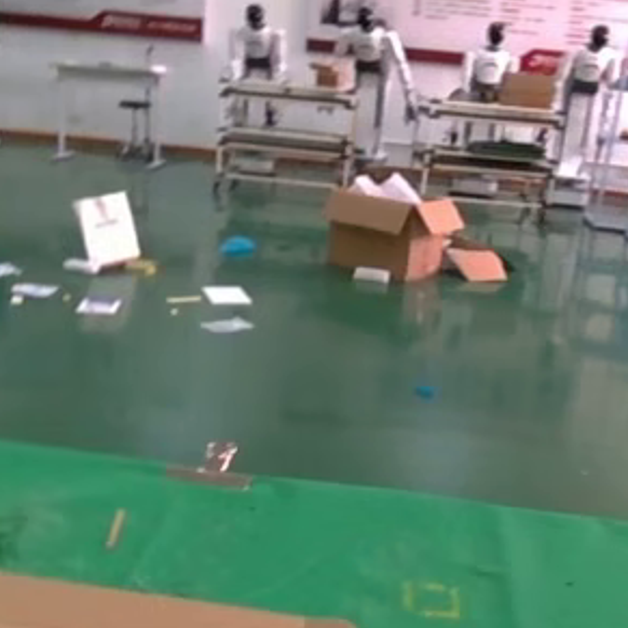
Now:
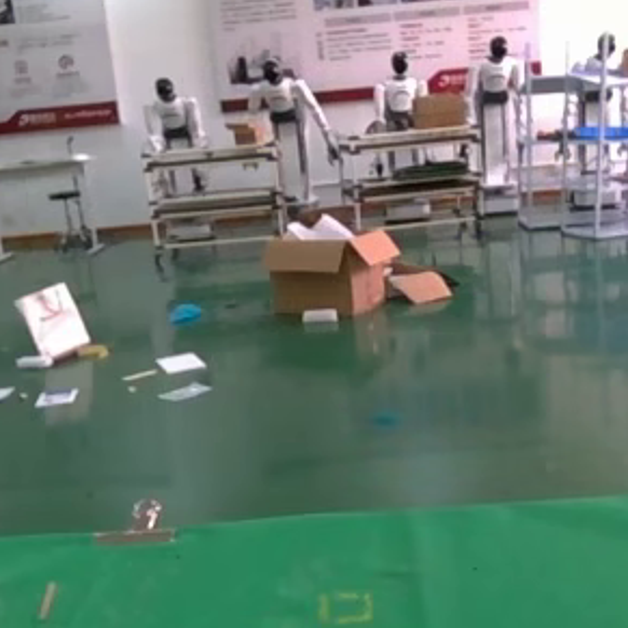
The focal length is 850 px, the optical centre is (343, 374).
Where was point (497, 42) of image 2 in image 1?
[599, 30]
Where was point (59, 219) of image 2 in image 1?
[125, 127]
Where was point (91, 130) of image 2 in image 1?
[173, 44]
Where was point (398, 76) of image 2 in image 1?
[491, 47]
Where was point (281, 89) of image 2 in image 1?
[371, 38]
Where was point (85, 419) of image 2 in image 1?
[121, 333]
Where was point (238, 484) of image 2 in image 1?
[264, 428]
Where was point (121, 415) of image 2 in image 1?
[159, 336]
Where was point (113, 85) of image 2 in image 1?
[203, 1]
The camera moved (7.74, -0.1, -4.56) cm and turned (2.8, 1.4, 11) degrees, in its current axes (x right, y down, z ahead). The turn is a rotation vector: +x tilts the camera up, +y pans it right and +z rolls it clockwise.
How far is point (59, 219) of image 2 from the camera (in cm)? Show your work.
Match in image 1: (125, 127)
Lens distortion: small
Corrected for the turn = (125, 127) rotated by (-2.8, -1.4, -11) degrees = (66, 217)
Parallax in x = 66 - 59 = 7 px, too small to triangulate
Depth by eye ≈ 657.5 cm
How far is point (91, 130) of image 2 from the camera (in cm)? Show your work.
Match in image 1: (173, 44)
Lens distortion: small
Corrected for the turn = (173, 44) rotated by (-2.8, -1.4, -11) degrees = (99, 129)
Parallax in x = 99 - 91 = 8 px, too small to triangulate
Depth by eye ≈ 638.7 cm
